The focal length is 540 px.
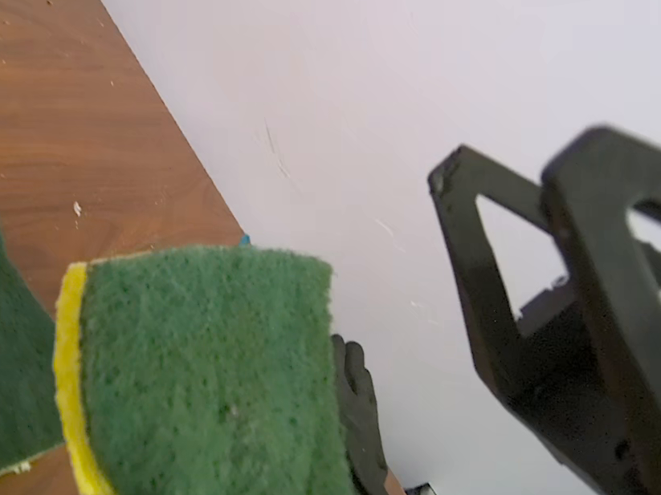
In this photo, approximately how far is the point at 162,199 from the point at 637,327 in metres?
0.37

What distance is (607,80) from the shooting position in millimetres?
503

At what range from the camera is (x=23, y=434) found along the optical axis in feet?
0.62

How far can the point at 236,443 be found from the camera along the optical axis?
0.304ft

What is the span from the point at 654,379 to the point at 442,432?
0.48 metres

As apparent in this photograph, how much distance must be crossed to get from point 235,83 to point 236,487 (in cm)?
51.9

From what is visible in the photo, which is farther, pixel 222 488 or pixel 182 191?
pixel 182 191

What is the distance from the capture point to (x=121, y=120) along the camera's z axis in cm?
43.9

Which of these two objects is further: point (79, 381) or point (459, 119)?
point (459, 119)

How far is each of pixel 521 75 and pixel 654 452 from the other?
0.43 m

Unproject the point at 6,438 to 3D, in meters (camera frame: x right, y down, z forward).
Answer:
(-0.119, 0.069, 0.182)

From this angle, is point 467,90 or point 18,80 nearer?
point 18,80

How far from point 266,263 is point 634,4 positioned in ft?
1.58

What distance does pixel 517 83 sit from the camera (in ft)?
1.69

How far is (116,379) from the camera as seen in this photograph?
0.260 ft

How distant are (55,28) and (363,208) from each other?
332mm

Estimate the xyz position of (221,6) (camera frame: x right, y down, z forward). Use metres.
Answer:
(-0.113, -0.239, 0.551)

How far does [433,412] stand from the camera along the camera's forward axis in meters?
0.58

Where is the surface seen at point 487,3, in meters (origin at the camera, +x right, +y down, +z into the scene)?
(0.125, -0.196, 0.509)

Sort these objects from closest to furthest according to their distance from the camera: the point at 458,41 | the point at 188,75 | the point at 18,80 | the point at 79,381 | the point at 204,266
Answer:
the point at 79,381 < the point at 204,266 < the point at 18,80 < the point at 458,41 < the point at 188,75

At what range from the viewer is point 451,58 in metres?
0.52

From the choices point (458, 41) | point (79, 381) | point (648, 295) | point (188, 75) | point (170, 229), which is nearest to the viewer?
point (79, 381)

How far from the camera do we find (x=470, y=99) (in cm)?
52.5
